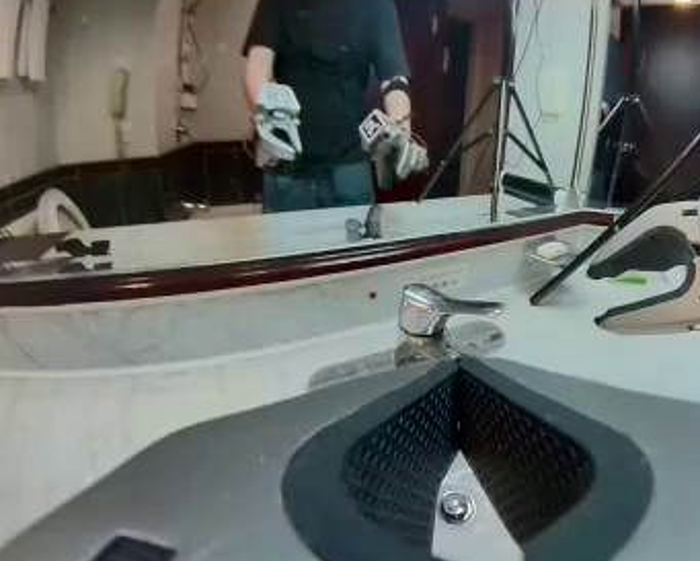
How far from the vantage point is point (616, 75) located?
518 mm

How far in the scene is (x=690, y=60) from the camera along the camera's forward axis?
0.333m

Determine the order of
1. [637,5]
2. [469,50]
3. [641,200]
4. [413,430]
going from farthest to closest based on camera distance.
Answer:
[469,50] > [637,5] > [641,200] > [413,430]

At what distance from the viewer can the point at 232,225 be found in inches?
35.23

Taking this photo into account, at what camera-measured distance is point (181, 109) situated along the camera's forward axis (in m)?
1.874

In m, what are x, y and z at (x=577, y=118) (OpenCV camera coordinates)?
(0.687, -0.489, 0.687)

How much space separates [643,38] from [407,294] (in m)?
0.959

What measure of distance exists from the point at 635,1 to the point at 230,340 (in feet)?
3.984

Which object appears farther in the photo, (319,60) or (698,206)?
(319,60)

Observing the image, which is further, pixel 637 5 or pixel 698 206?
pixel 637 5

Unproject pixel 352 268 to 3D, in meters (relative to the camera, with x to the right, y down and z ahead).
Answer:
(0.002, -0.016, 0.414)

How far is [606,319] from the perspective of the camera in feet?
0.637

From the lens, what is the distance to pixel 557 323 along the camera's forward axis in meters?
0.422

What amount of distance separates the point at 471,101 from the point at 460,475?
2158mm

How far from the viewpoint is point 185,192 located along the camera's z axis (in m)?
2.066

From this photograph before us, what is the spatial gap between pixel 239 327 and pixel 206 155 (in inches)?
79.03

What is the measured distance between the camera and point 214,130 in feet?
6.590

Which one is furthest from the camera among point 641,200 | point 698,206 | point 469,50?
point 469,50

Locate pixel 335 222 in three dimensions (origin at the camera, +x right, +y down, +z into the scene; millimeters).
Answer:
(-43, -158, 879)

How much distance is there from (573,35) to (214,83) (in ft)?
6.968

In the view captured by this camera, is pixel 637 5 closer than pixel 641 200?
No

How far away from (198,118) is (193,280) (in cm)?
206.4

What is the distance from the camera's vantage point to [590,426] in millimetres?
57
